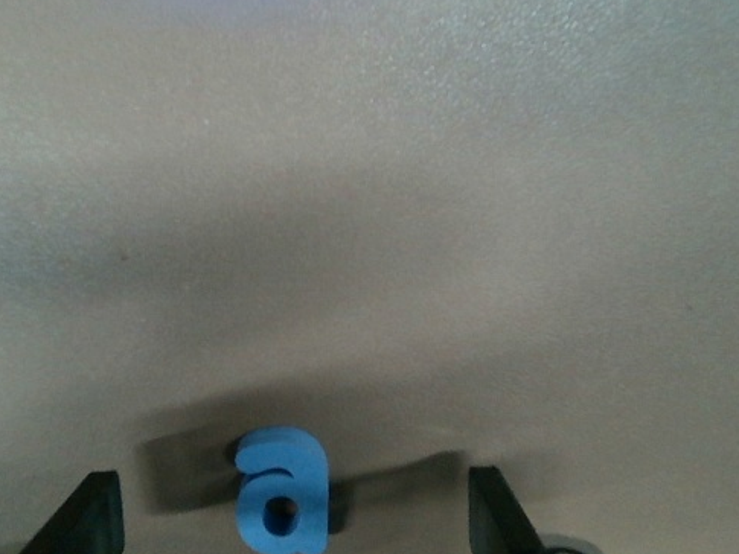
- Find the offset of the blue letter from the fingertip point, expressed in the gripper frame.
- Left: 0.1 inches, down: 0.1 inches, back: 0.3 inches.
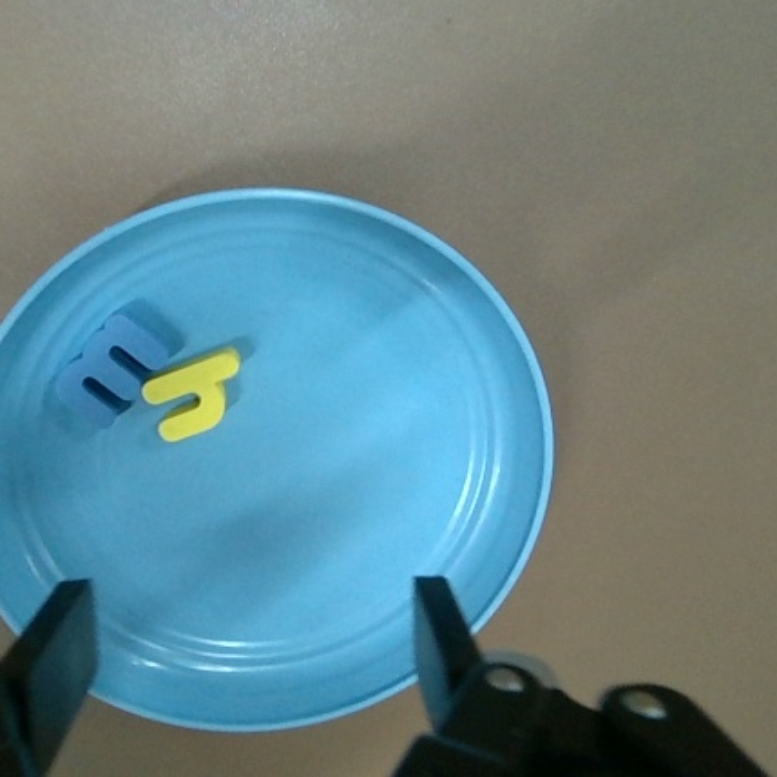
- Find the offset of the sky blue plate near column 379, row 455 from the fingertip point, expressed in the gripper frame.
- Right: 1.6 inches, up: 0.4 inches, forward: 3.5 inches.
